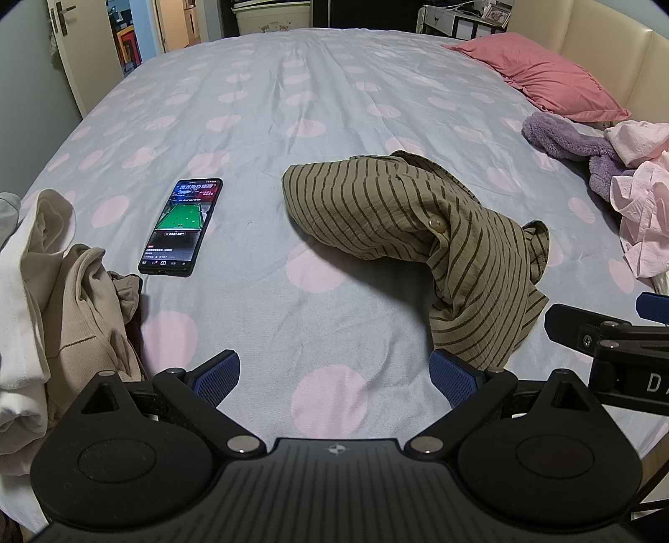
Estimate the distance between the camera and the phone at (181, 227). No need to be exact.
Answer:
355 millimetres
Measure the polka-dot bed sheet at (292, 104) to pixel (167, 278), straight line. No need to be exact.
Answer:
445 millimetres
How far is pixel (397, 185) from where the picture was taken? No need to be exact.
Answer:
245 millimetres
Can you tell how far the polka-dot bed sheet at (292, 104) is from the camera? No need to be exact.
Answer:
566 millimetres
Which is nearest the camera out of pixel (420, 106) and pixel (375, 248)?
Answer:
pixel (375, 248)
